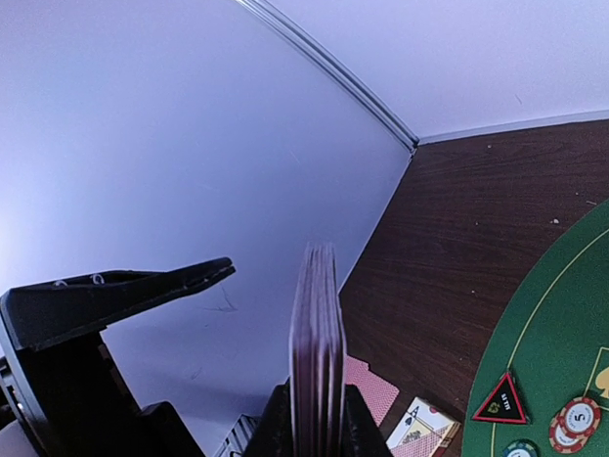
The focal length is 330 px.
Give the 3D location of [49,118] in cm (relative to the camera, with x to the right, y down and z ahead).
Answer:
(-44.2, -18.7, 43.4)

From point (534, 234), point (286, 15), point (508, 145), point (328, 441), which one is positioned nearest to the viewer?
point (328, 441)

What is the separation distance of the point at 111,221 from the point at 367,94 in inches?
22.41

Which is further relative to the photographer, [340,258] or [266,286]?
[340,258]

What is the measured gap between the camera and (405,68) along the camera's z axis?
0.550 m

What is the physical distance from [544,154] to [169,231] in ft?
2.030

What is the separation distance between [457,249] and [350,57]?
42.8 cm

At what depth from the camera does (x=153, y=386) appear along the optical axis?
21.77 inches

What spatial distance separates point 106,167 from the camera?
49.0cm

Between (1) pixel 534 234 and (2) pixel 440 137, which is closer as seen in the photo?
(1) pixel 534 234

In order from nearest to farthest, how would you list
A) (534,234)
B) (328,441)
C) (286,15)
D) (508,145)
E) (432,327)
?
1. (328,441)
2. (534,234)
3. (432,327)
4. (508,145)
5. (286,15)

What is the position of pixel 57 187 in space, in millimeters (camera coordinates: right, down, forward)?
(-423, -68, 456)

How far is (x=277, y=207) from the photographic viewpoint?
62.6 centimetres

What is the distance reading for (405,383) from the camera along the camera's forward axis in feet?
1.287

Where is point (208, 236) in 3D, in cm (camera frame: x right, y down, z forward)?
(-17.1, 1.4, 57.8)

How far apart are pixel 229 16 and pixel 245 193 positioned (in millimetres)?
357

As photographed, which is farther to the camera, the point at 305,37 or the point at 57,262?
the point at 305,37

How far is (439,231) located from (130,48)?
2.045 feet

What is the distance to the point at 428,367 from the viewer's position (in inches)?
14.88

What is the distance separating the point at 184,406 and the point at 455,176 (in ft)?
2.242

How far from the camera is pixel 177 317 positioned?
566mm

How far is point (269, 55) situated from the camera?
1.942 ft

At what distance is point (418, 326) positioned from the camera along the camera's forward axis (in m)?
0.432
